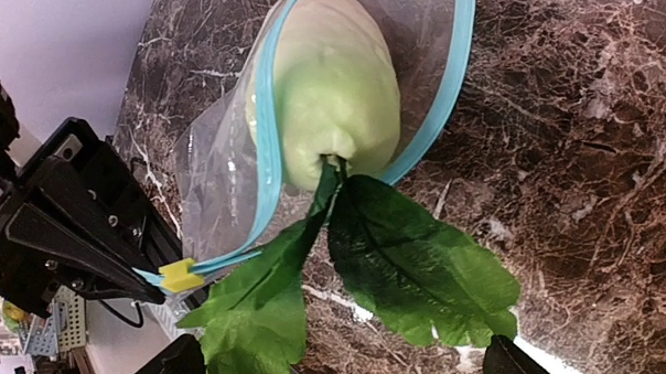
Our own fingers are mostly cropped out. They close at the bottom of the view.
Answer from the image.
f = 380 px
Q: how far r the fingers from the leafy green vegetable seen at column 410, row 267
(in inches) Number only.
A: 1.3
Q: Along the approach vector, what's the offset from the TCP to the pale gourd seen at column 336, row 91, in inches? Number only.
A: 2.5
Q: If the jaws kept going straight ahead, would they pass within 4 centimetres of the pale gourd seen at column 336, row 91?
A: no
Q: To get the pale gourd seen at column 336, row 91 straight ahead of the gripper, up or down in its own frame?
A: up
